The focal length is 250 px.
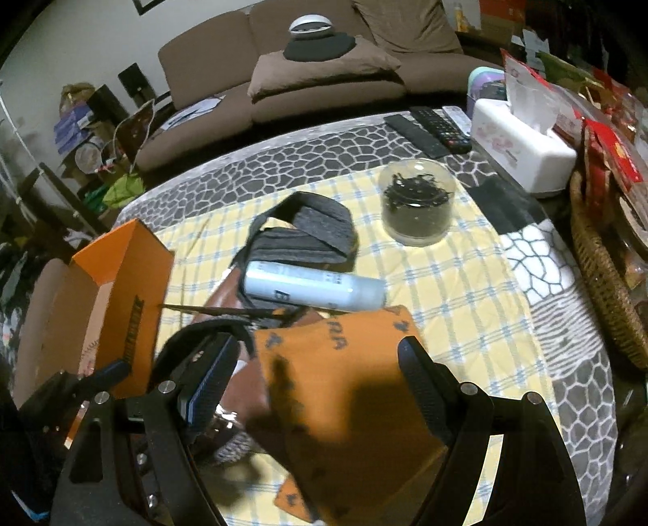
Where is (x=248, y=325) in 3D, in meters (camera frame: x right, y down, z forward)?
(-0.066, 0.055, 0.208)

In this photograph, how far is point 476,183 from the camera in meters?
0.299

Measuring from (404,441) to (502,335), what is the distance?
13.5cm

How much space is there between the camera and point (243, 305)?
0.225m

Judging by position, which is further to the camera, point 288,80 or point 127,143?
point 127,143

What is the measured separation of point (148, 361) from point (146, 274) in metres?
0.112

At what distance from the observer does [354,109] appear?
816 mm

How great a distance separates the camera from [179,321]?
0.267m

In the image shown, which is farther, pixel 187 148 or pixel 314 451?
pixel 187 148

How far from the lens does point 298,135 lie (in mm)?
478

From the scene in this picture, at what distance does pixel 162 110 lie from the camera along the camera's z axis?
1.036m

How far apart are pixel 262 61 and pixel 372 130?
27.86 inches

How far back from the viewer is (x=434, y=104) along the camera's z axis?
831 mm

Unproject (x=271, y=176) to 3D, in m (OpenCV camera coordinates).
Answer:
(-0.089, -0.148, 0.405)

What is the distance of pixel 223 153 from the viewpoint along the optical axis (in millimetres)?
928

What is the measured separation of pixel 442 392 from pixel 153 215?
56.6 centimetres

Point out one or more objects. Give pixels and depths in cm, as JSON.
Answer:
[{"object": "yellow checked cloth", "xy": [458, 283], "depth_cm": 22.6}, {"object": "orange printed pouch", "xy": [344, 405], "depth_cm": 14.8}]

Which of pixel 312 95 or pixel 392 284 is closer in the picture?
pixel 392 284
